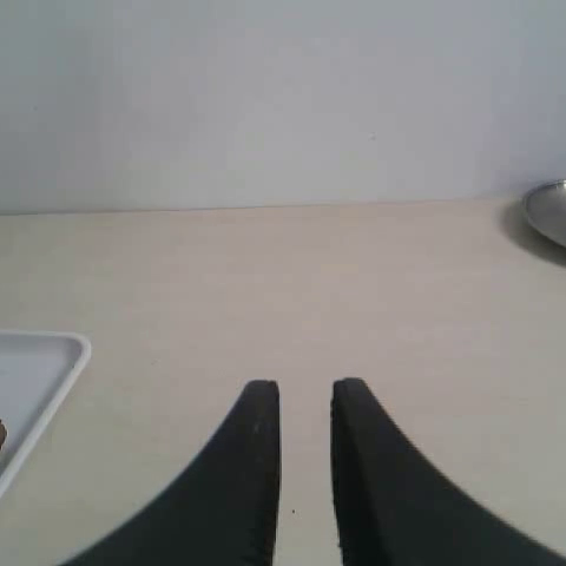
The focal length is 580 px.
The straight-line distance between the gripper tips and the tray at pixel (10,376) is 14.9 inches.
